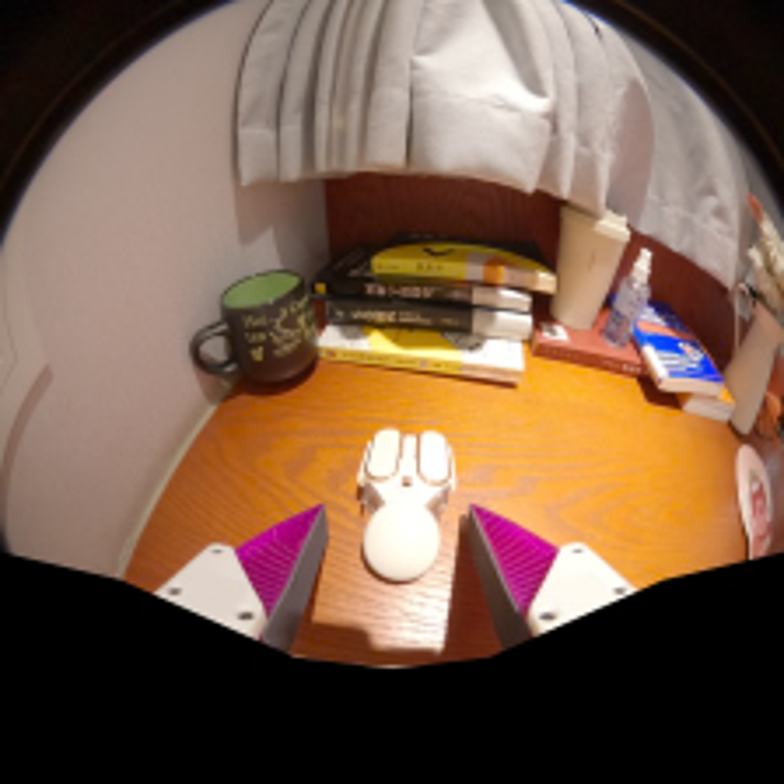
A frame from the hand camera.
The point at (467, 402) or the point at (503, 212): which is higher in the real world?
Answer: The point at (503, 212)
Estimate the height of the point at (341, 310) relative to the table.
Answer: 4.3 cm
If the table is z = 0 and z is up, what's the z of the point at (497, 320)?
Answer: 5.2 cm
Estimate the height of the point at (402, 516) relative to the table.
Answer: 3.2 cm
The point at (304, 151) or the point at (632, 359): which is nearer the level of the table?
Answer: The point at (632, 359)
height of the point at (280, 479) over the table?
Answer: 0.0 cm
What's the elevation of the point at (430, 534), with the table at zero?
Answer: 2.7 cm
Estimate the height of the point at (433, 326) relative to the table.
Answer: 3.6 cm
